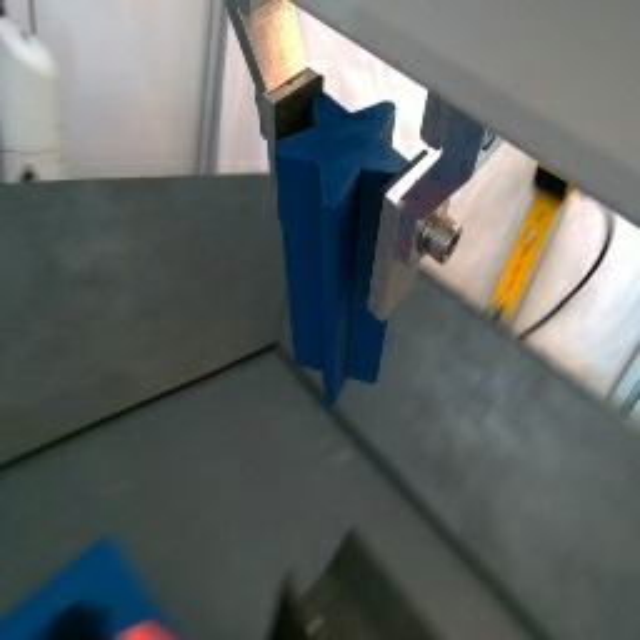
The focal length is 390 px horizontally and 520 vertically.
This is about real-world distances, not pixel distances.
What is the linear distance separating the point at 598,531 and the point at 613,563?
24 mm

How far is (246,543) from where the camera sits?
391 millimetres

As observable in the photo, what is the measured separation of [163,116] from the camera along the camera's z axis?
92.2 cm

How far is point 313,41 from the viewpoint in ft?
2.49

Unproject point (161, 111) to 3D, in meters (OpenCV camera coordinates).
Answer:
(-0.356, -0.373, 0.914)

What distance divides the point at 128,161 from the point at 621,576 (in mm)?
1017

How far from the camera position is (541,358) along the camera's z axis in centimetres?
48.9

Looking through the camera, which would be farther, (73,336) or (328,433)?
(328,433)

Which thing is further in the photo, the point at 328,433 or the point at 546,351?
the point at 546,351

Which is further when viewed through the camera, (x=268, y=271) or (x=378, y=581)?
(x=268, y=271)

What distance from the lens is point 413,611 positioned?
35.0 centimetres

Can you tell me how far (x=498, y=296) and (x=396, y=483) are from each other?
0.830 feet

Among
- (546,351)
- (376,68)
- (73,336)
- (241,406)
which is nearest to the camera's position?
(73,336)

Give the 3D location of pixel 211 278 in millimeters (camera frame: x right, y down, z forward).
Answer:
(-141, -46, 547)

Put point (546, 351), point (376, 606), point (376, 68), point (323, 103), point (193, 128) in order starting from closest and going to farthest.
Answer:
point (323, 103) < point (376, 606) < point (546, 351) < point (376, 68) < point (193, 128)

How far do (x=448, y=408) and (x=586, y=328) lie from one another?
0.715 feet

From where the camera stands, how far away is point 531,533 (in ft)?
1.42

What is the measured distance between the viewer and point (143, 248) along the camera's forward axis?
48.7cm

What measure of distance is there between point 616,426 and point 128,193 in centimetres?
61.1

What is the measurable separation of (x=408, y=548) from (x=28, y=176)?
0.59m

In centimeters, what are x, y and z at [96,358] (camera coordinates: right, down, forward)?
(-24.2, 3.0, 43.5)

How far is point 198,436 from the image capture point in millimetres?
465

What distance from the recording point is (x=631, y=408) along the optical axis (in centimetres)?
48.0
